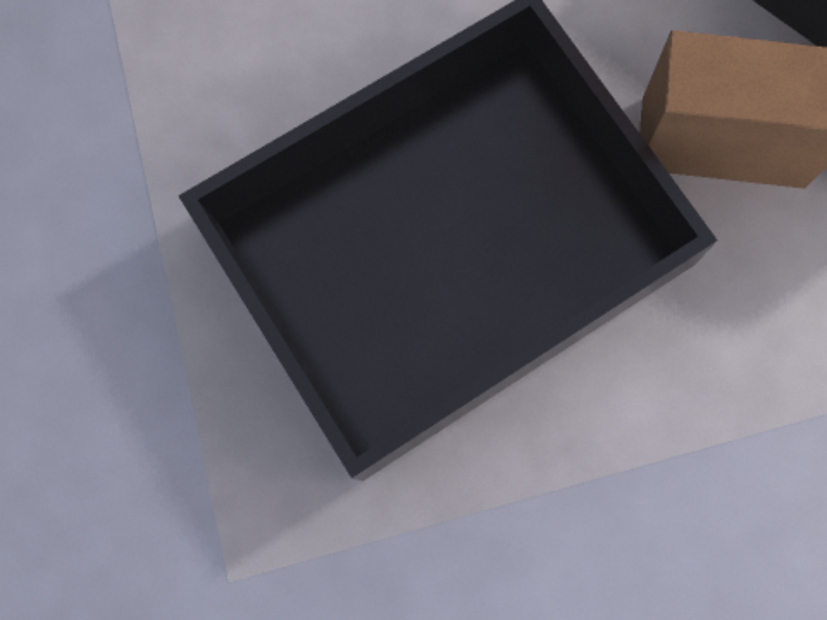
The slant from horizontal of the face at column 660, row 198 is 89°.
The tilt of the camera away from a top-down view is 13°.
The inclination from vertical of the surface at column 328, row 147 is 1°.
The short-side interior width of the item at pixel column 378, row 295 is 159mm.
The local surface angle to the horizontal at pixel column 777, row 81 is 0°.
